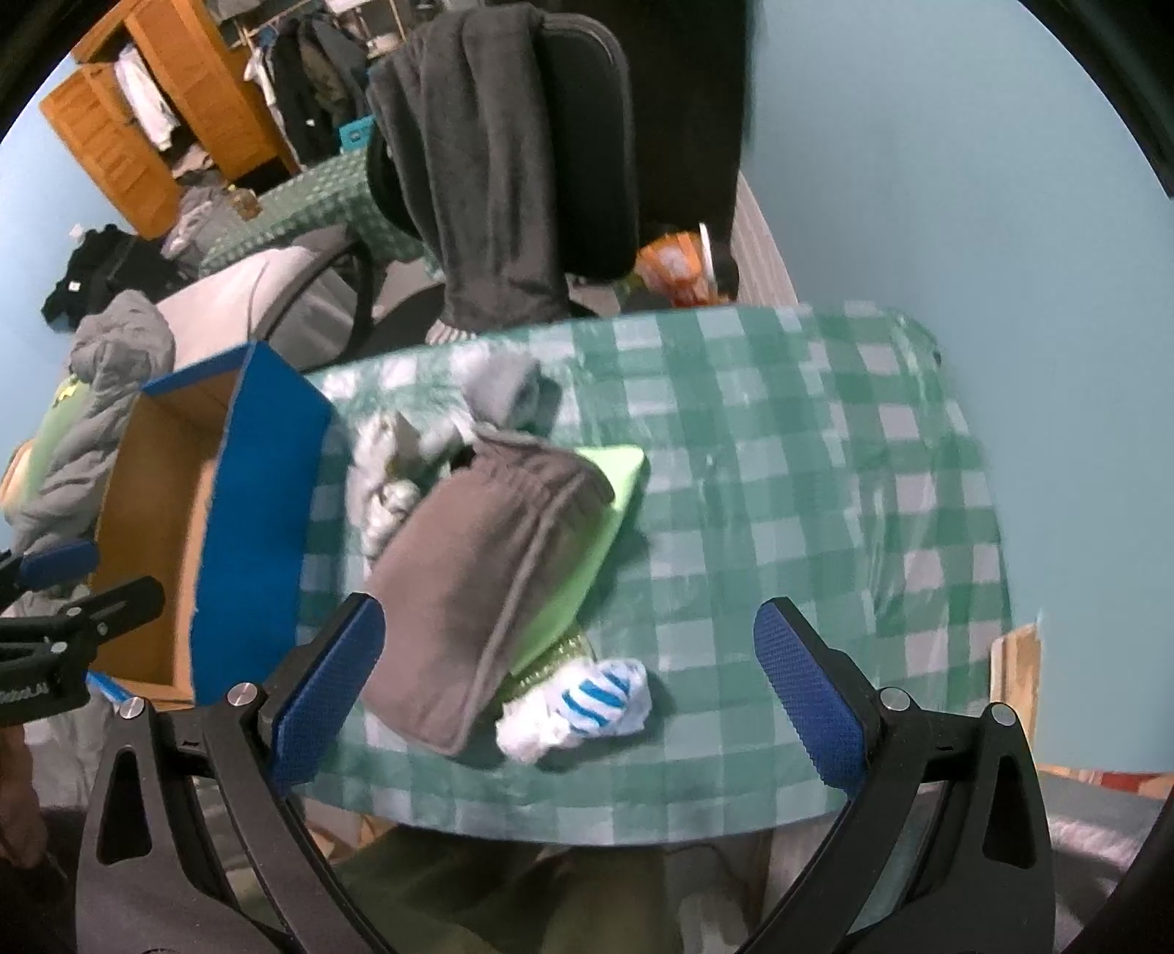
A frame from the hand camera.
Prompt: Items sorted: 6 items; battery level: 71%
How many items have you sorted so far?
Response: I have sorted 6 items so far.

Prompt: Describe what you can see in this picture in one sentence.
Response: Between my open gripper fingers is a table with a checked cloth, holding a pile of crumpled fabric items and an open cardboard box, with a chair, clothes and a wardrobe in the cluttered room behind it.

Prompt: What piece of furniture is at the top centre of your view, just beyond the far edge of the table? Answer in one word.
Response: Chair

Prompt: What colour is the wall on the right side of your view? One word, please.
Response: Blue

Prompt: How much jaw opening does the grey pouch at [478, 579] require?
Response: ~9.0 centimeters.

